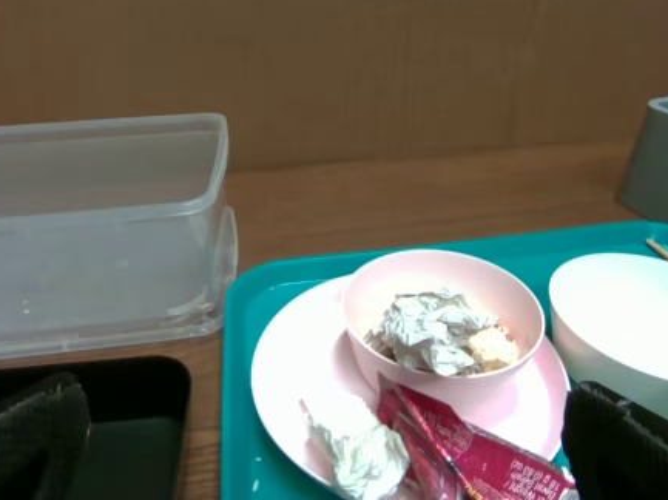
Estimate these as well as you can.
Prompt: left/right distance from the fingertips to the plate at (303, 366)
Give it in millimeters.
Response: 16 mm left.

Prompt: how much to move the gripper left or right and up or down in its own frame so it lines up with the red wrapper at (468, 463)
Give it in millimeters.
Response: 66 mm right; 131 mm down.

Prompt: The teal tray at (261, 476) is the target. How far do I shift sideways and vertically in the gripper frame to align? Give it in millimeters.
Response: 35 mm left; 164 mm down.

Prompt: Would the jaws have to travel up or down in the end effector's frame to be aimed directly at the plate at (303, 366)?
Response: Down.

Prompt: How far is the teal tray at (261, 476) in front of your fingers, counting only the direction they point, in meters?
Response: 0.109 m.

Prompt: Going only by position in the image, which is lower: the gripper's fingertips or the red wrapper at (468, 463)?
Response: The red wrapper at (468, 463).

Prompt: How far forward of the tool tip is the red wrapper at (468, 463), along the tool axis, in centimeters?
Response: 9.0 cm.

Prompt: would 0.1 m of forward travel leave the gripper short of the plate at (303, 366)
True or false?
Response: True.

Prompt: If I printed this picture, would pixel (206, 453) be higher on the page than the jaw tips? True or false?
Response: False.

